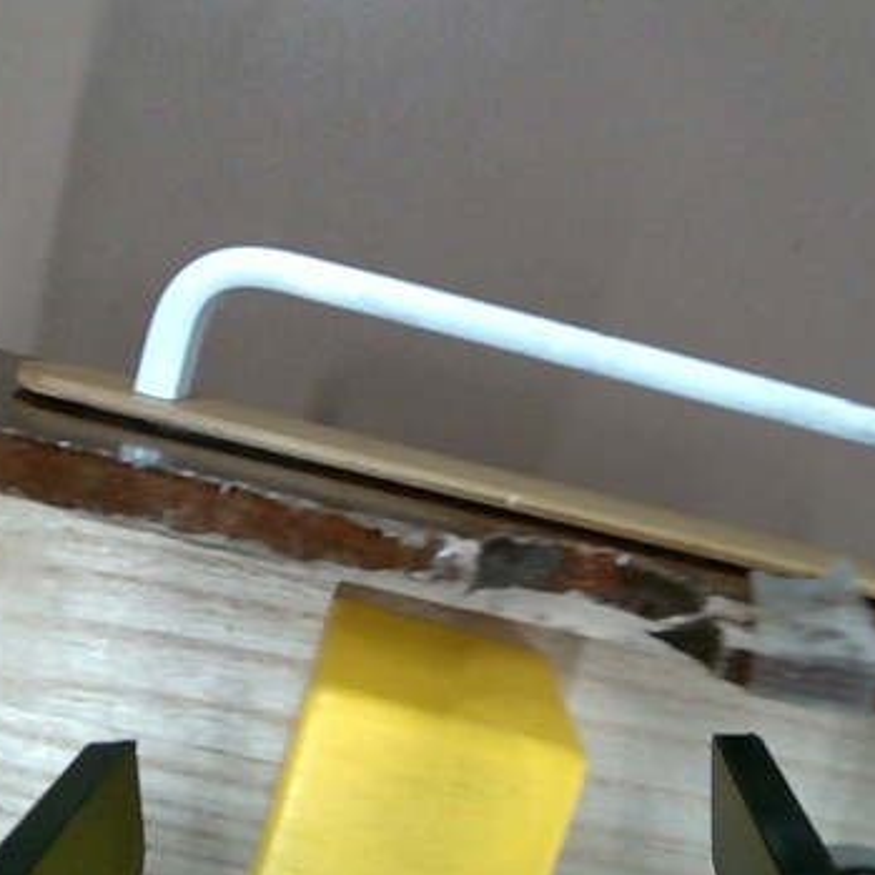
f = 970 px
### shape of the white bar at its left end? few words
rounded bend, turning downward

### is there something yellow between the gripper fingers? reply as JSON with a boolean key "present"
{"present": true}

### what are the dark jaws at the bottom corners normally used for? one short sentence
They're used to grasp and hold objects.

